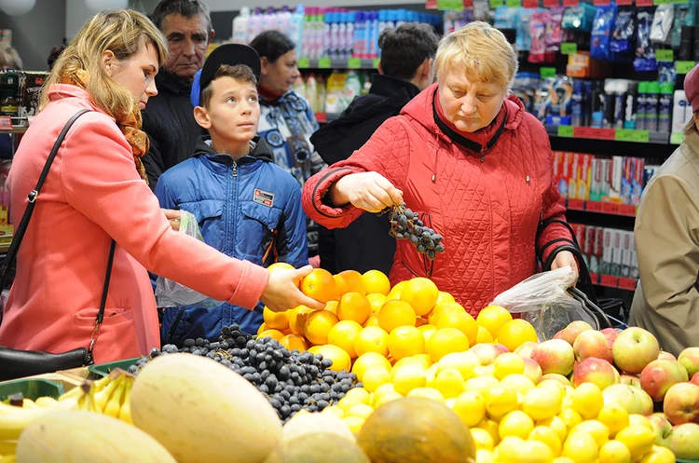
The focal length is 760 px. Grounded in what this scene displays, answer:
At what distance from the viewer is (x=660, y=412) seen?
1782 millimetres

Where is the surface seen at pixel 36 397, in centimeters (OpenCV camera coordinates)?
(-75, 40, 183)

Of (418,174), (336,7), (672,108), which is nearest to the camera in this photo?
(418,174)

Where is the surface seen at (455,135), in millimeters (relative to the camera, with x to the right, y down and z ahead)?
(354, -321, 2547)

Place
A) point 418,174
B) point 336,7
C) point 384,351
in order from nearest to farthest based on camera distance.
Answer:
point 384,351 < point 418,174 < point 336,7

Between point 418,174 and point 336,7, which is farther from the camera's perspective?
point 336,7

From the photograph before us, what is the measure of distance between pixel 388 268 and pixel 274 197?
1.03 m

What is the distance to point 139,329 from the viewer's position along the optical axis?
87.2 inches

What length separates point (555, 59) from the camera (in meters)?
4.99

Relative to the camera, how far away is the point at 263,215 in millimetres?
2773

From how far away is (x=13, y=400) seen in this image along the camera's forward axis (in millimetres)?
1328

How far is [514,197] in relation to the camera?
8.38ft

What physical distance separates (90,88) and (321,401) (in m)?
1.09

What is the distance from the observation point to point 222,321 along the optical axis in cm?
270

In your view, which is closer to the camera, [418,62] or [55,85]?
[55,85]

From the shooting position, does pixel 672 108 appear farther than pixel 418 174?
Yes

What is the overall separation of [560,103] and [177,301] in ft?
10.4

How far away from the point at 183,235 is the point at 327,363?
532 mm

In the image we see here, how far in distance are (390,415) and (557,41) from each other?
399 cm

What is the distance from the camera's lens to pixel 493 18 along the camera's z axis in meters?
5.02

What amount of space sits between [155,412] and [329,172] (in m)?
1.31

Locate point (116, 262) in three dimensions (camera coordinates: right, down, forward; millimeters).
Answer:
(-655, 87, 2146)

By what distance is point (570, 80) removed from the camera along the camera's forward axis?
15.5 ft
